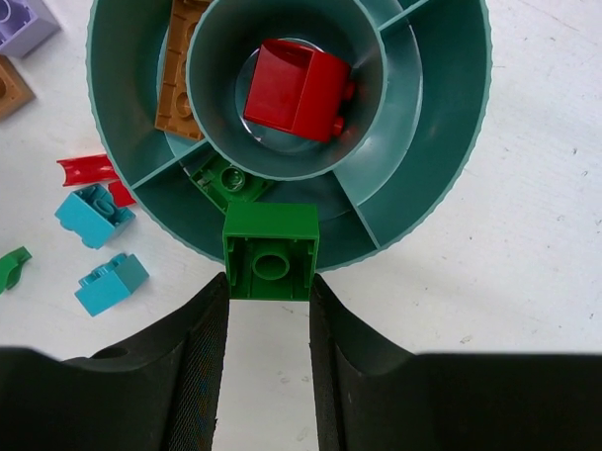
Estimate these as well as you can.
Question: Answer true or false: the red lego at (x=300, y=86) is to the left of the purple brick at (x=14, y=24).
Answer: false

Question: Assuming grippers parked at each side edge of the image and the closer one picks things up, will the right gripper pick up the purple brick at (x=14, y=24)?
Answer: no

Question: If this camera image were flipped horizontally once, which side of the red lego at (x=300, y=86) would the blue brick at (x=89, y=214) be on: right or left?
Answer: right

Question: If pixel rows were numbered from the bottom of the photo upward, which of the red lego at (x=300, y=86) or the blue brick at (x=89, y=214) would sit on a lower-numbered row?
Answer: the blue brick

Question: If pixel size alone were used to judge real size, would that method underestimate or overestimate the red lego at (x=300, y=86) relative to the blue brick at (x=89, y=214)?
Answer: overestimate

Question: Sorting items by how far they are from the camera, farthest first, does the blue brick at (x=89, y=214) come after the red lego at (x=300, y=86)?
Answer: no

